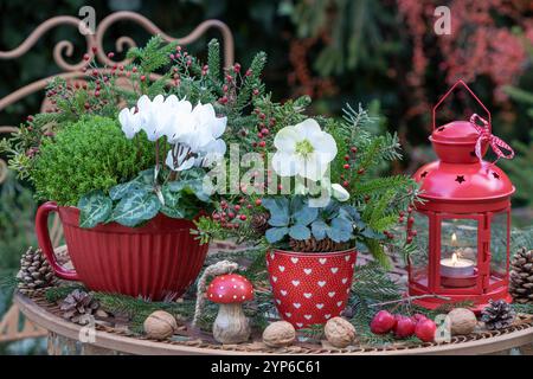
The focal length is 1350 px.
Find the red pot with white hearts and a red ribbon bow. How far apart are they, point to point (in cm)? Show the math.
Red pot with white hearts: at (310, 284), depth ≈ 155.8 cm
Red ribbon bow: at (490, 140), depth ≈ 165.2 cm
Gap in the image plane ≈ 28.2 cm
Depth gap = 165.2 - 155.8 = 9.4 cm
Straight-line distance = √(gap in the image plane² + depth gap²) = √(28.2² + 9.4²) = 29.7 cm
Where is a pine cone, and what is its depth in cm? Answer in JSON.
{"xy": [316, 245], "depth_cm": 155.8}
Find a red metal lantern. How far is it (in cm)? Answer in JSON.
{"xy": [462, 216], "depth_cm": 162.0}
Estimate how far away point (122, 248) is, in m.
1.614
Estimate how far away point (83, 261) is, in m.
1.643
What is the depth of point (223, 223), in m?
1.555
